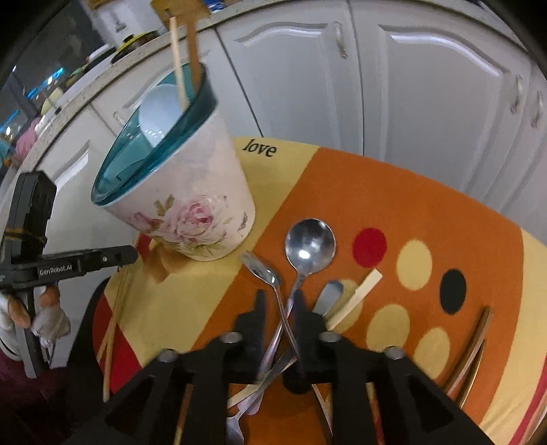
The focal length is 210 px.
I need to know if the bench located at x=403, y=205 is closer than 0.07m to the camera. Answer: no
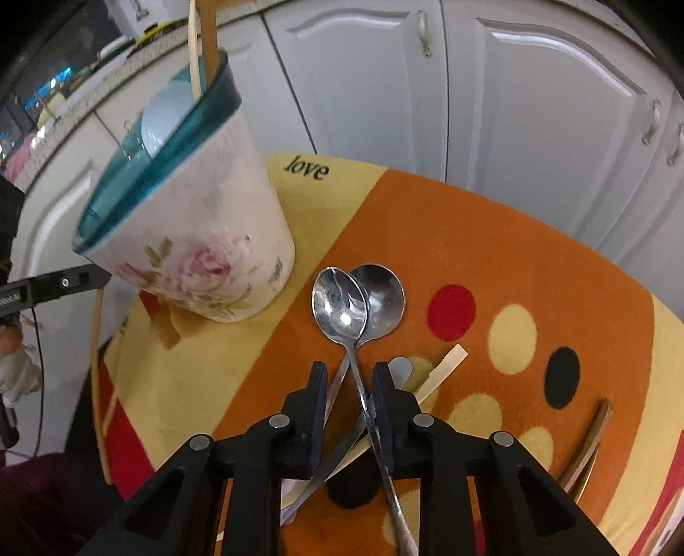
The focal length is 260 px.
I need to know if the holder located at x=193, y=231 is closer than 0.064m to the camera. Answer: no
